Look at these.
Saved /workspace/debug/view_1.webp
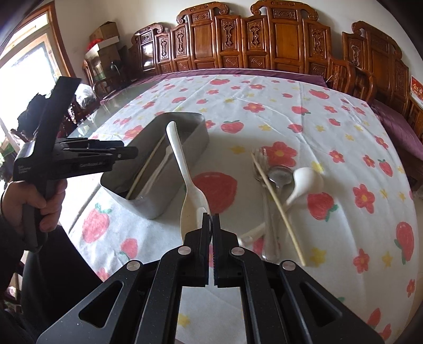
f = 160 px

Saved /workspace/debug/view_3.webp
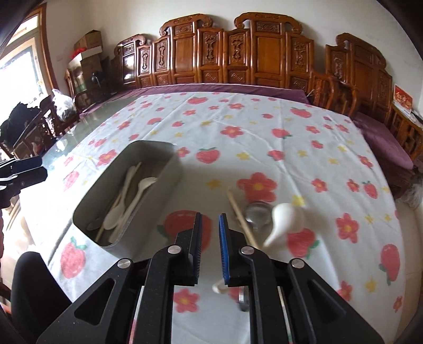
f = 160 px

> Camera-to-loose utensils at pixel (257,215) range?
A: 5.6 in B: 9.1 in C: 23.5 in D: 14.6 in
B
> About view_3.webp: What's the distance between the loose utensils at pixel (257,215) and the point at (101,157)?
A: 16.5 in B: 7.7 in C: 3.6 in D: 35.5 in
A
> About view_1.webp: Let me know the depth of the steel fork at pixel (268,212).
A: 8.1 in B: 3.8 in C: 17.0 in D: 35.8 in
A
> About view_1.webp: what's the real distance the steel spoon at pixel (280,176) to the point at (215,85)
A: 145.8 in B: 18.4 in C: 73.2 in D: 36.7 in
B
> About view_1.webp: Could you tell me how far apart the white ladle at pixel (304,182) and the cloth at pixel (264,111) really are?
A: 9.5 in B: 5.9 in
A
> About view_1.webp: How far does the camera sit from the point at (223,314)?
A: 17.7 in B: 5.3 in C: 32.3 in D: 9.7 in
B
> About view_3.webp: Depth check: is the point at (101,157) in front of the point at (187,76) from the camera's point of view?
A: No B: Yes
B
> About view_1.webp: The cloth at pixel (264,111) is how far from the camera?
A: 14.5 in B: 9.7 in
A
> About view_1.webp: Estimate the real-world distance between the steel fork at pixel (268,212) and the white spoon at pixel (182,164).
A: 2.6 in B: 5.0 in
B
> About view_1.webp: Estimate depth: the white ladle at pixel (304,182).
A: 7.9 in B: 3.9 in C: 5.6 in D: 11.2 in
A
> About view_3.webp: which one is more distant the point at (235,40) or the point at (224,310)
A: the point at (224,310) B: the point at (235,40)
B
